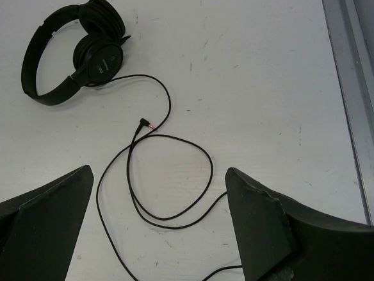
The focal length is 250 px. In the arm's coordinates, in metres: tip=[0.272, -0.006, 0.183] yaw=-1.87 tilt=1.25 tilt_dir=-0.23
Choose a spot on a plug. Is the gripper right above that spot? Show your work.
Plug: pixel (145, 124)
Going straight down, the gripper lands at: (191, 205)
Offset right in the picture: about -0.061 m
Offset up in the picture: about 0.108 m
Picture right, in the arm's axes = (cos(yaw), sin(yaw)) = (cos(-1.87), sin(-1.87)) = (-0.295, -0.956)
Picture up, in the arm's axes = (-sin(yaw), cos(yaw)) = (0.956, -0.295)
Move = offset right * picture right + offset up * picture up = -0.061 * (-0.295, -0.956) + 0.108 * (0.956, -0.295) = (0.121, 0.026) m
Goal = tip + move = (0.272, -0.006) + (0.121, 0.026) = (0.393, 0.020) m
Distance to move = sqrt(0.121^2 + 0.026^2) = 0.124 m
Lined up (within 0.02 m)? 0.124 >= 0.02, so no
